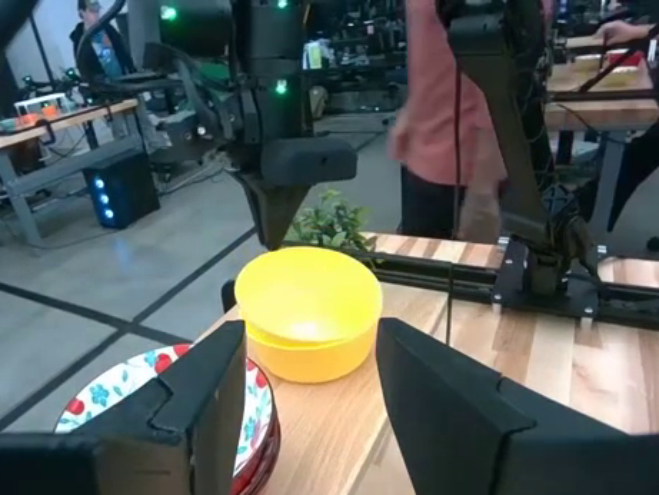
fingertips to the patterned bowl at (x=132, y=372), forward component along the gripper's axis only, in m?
around 0.154 m
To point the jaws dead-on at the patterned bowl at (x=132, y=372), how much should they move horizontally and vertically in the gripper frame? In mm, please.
left: 100 mm and down: 110 mm
